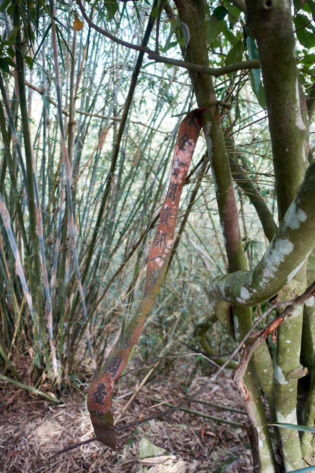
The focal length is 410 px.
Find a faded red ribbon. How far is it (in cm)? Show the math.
Location: (151, 282)
Opposite edges: (99, 441), (201, 110)
Size in the image = √((201 − 99)² + (441 − 110)²) = 346 px
Real size ≈ 64.0 cm
Distance from the camera = focal length × real size ÷ size in the image = 410 × 64.0 ÷ 346 = 75.8 cm
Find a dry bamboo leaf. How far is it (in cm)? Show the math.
Location: (157, 460)
Opposite edges: (140, 462), (175, 456)
Size in the image = √((175 − 140)² + (462 − 456)²) = 36 px
Real size ≈ 11.6 cm
Distance from the camera = focal length × real size ÷ size in the image = 410 × 11.6 ÷ 36 = 132.1 cm
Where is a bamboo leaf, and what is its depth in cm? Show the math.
Location: (171, 33)
Opposite edges: (164, 52), (177, 18)
Size in the image = √((177 − 164)² + (52 − 18)²) = 36 px
Real size ≈ 8.4 cm
Distance from the camera = focal length × real size ÷ size in the image = 410 × 8.4 ÷ 36 = 95.7 cm
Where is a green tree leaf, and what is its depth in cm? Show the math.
Location: (251, 56)
Opposite edges: (249, 36), (258, 93)
Size in the image = √((258 − 249)² + (93 − 36)²) = 58 px
Real size ≈ 10.8 cm
Distance from the camera = focal length × real size ÷ size in the image = 410 × 10.8 ÷ 58 = 76.3 cm
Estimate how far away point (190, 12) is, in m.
0.842
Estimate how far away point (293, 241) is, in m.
0.641
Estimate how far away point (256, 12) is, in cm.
61.1
